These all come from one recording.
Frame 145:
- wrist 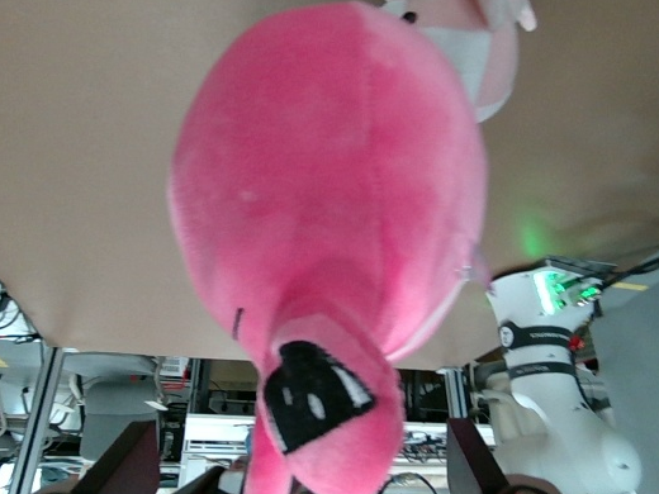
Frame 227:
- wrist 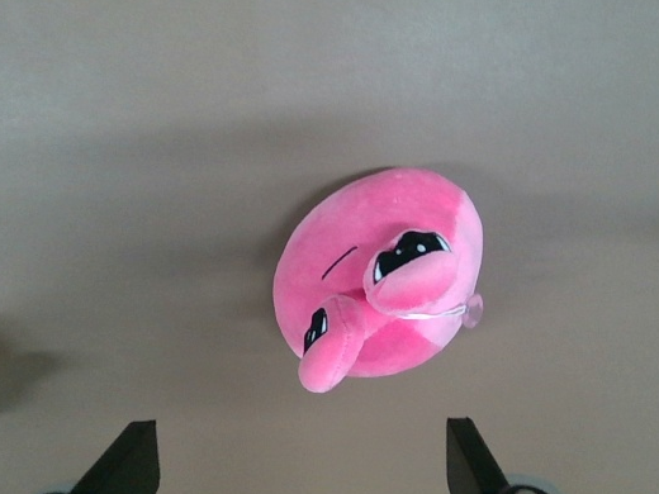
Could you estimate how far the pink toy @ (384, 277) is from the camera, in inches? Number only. 11.5
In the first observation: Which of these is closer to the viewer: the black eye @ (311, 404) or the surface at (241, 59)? black eye @ (311, 404)
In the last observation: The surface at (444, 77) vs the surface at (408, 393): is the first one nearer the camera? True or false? True.
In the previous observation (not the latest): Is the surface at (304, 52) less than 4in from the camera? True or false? False.
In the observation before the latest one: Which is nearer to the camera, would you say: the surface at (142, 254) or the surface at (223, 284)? surface at (223, 284)
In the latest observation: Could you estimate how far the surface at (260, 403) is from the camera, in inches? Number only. 20.9
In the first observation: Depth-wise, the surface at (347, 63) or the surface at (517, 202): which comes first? surface at (347, 63)
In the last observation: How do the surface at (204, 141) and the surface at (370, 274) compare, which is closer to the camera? surface at (370, 274)
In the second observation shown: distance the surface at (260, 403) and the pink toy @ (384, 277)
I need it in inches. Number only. 12.0
